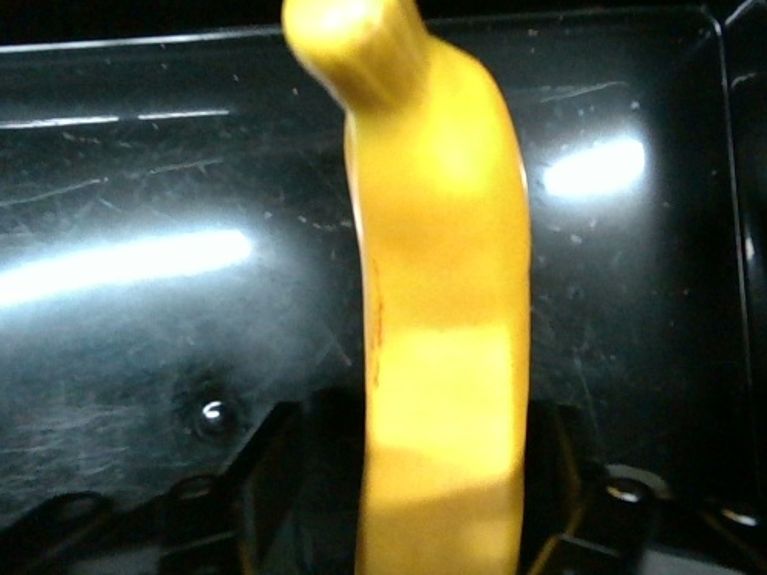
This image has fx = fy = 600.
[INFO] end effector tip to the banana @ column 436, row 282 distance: 72 millimeters
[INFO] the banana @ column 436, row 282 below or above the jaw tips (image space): above
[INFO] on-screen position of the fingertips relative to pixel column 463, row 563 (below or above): above
